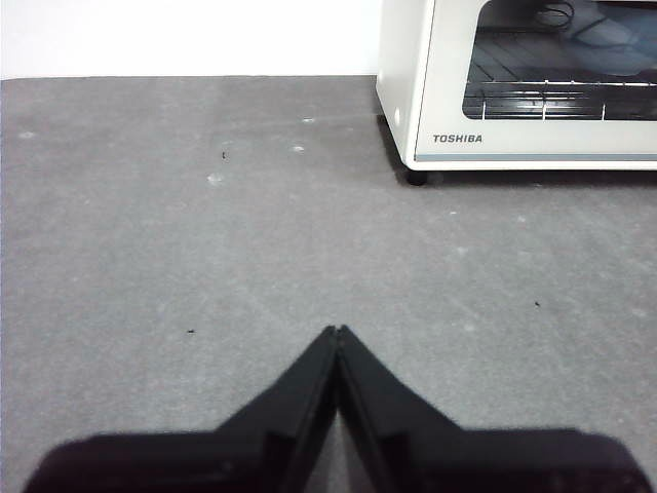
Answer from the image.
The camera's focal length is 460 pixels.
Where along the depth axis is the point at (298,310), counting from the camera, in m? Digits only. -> 0.290
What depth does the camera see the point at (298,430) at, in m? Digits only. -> 0.078
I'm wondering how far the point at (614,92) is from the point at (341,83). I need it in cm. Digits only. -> 36.9
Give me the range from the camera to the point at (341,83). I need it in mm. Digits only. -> 651
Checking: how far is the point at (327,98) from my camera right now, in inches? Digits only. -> 23.7
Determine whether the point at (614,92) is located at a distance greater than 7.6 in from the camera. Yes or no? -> yes
